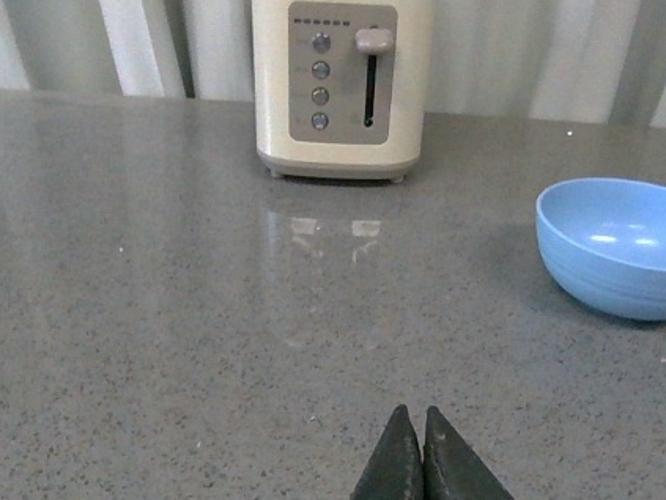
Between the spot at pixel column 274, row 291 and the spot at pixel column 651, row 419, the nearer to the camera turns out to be the spot at pixel column 651, row 419.
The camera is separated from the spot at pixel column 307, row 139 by 56.8 cm.
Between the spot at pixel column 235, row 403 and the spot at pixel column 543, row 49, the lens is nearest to the spot at pixel column 235, row 403.
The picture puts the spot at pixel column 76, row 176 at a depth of 59.6 cm.
